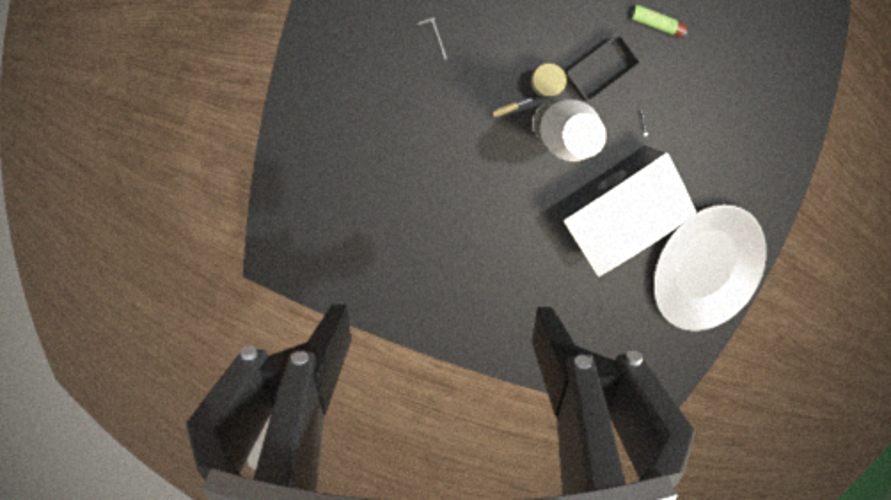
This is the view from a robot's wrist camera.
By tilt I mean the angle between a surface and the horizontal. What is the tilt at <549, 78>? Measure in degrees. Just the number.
0
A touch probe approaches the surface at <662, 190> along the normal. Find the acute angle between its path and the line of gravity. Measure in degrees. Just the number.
0
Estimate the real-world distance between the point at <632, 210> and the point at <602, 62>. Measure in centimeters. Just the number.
16
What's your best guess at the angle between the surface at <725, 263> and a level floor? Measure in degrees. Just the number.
0
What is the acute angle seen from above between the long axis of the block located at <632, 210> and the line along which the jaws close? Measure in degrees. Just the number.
37
